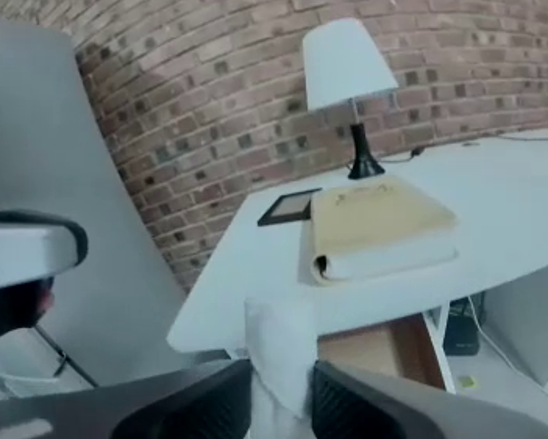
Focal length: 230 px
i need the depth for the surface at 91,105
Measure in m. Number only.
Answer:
0.685
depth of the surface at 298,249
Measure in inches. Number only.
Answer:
13.4
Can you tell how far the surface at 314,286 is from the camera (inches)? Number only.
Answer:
9.9
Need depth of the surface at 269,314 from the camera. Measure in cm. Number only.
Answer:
9.3
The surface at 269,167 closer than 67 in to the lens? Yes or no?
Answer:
yes
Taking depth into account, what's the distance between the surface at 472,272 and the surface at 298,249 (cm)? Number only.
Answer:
22.3
